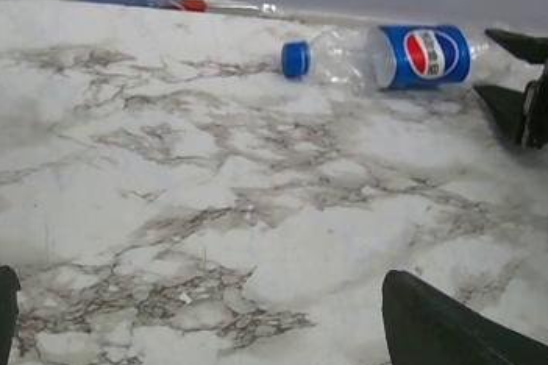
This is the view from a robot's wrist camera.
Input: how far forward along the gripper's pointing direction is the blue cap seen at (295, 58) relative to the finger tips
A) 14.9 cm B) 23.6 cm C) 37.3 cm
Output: C
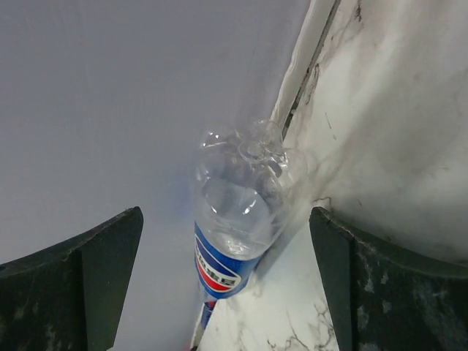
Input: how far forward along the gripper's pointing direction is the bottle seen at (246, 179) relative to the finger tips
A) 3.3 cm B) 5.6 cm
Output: A
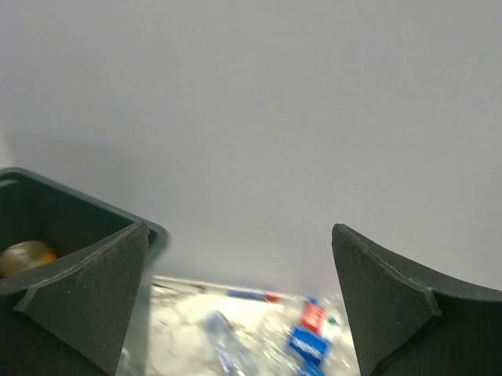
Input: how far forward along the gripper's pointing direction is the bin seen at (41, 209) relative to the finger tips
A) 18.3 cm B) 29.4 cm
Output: A
